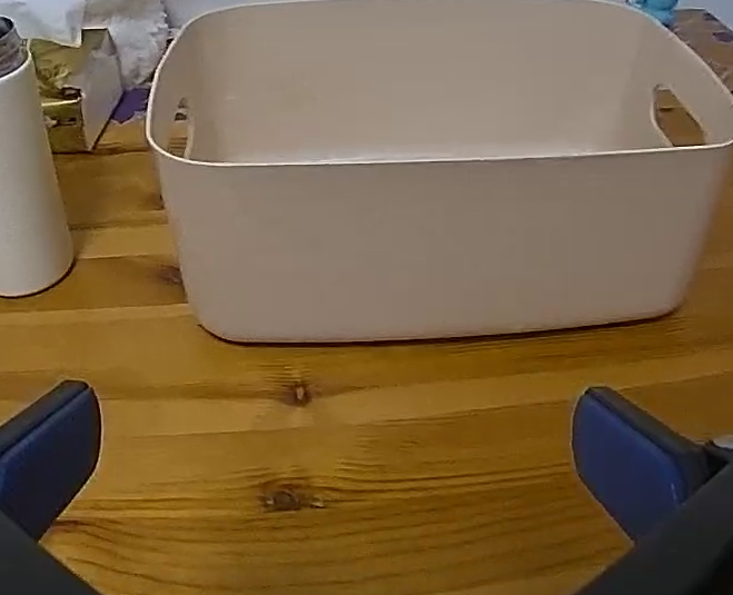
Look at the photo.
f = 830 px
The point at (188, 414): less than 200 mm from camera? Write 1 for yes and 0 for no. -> 0
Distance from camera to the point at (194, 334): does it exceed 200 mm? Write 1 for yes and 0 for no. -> 1
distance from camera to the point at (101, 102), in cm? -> 59.8 cm.
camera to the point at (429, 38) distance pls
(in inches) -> 20.1 in.
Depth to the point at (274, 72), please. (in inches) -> 20.2 in.
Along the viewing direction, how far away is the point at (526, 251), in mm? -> 378 mm.
